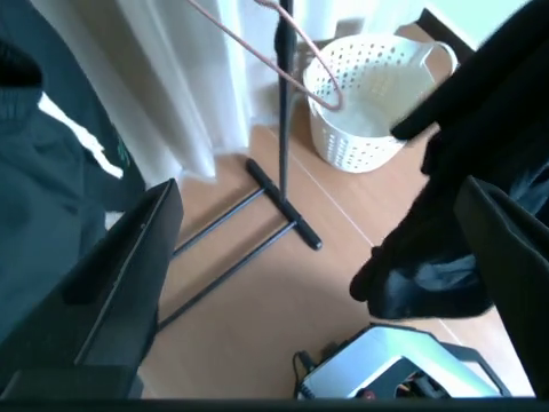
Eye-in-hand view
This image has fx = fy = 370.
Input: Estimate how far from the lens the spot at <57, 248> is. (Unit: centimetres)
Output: Seen from the camera, the spot at <57, 248> lies at a depth of 32.2 cm.
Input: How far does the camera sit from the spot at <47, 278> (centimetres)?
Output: The range from the camera to the spot at <47, 278> is 30.8 cm.
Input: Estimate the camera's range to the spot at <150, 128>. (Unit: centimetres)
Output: The camera is separated from the spot at <150, 128> by 104.6 cm.
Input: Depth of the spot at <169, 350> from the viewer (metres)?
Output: The spot at <169, 350> is at a depth of 1.200 m.
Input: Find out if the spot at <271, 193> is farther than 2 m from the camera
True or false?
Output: false
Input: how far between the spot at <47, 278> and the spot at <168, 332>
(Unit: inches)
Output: The straight-line distance between the spot at <47, 278> and the spot at <168, 332> is 38.8 in.
